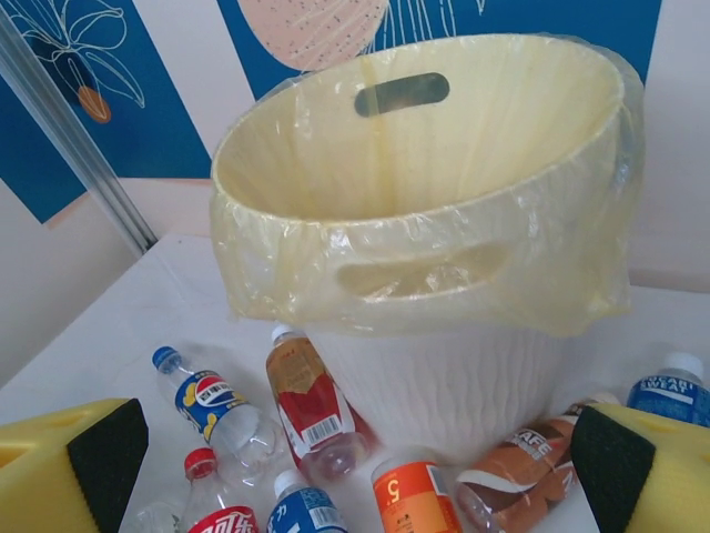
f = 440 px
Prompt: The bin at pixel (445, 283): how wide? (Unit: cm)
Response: Approximately 22.8 cm.

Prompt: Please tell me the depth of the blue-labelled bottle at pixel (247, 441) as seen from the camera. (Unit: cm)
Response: Around 41.1 cm.

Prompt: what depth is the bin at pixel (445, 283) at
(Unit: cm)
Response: Close to 21.8 cm.

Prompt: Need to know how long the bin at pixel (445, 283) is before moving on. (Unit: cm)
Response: 34.6 cm end to end.

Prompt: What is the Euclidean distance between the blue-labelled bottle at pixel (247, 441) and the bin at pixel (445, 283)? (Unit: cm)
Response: Best guess: 28.8 cm.

